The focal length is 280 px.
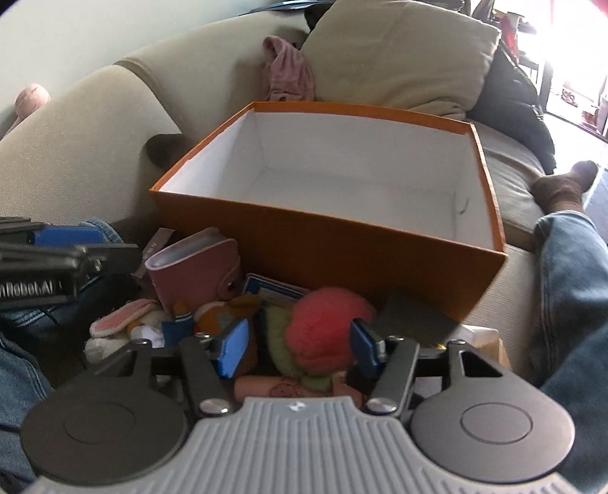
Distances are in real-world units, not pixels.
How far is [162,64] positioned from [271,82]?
0.229 metres

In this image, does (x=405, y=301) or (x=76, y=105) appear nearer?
(x=405, y=301)

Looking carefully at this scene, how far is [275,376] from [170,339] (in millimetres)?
88

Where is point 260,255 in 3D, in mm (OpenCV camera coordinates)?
(-31, 0, 232)

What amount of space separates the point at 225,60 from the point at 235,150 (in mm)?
319

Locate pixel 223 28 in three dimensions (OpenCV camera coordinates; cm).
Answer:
(-17.5, -53.0, 49.0)

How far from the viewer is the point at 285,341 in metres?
0.202

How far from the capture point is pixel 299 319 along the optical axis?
0.661ft

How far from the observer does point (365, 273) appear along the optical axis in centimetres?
20.5

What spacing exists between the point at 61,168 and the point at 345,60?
551 millimetres

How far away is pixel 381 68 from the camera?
17.96 inches

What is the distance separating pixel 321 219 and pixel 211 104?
43.4cm

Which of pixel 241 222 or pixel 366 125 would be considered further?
pixel 366 125

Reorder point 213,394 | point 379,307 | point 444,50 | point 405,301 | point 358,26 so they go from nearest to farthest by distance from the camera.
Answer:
point 213,394 < point 405,301 < point 379,307 < point 444,50 < point 358,26

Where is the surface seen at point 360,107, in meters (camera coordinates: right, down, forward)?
(0.074, -0.178, 0.305)

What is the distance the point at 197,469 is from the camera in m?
0.038

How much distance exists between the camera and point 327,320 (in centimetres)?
19.5

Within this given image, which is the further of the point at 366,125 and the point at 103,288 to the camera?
the point at 366,125

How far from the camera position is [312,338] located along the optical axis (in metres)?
0.191

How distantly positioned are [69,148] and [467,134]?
1.706ft

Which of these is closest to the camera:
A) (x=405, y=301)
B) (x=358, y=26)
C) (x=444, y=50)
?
(x=405, y=301)

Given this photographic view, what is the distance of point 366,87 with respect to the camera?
0.474 metres

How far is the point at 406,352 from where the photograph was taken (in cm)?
8.1
